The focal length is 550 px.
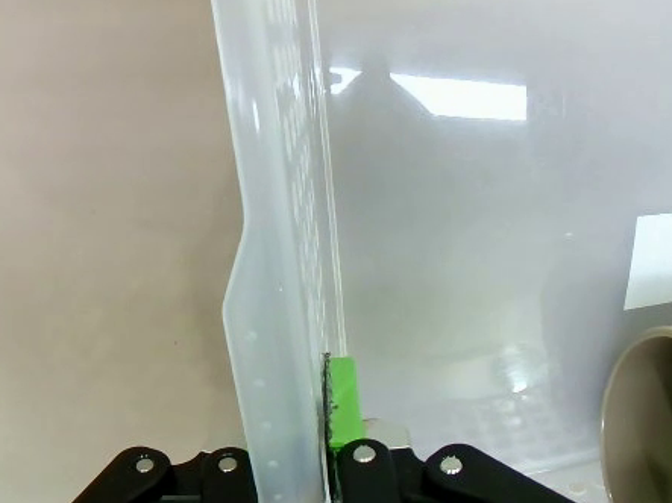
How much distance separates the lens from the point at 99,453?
8.08 inches

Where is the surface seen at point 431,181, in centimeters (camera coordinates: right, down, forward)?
(2.9, -2.1, 16.5)

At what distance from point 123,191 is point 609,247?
165 mm

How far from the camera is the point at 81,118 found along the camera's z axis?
0.511 feet

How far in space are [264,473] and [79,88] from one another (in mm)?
126

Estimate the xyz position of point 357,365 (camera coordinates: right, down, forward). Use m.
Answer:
(0.008, 0.040, 0.191)

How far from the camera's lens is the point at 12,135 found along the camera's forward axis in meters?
0.157

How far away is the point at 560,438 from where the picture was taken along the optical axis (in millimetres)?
208

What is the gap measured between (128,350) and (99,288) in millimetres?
26

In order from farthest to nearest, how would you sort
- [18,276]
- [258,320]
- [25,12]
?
[18,276]
[25,12]
[258,320]

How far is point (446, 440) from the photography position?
0.205 metres

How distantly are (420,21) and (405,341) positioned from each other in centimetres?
10.5

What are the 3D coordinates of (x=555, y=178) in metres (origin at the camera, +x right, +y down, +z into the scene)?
(0.070, -0.023, 0.165)

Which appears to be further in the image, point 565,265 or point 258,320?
point 565,265

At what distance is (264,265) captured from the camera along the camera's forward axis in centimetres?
9.3

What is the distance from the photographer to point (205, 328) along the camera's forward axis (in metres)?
0.183

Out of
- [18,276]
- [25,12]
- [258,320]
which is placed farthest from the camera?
[18,276]

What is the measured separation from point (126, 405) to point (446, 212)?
13.7 cm

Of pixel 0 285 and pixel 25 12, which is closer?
pixel 25 12

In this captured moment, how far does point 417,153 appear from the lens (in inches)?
6.35

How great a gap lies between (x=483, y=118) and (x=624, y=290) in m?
0.089

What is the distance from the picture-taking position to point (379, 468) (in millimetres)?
97
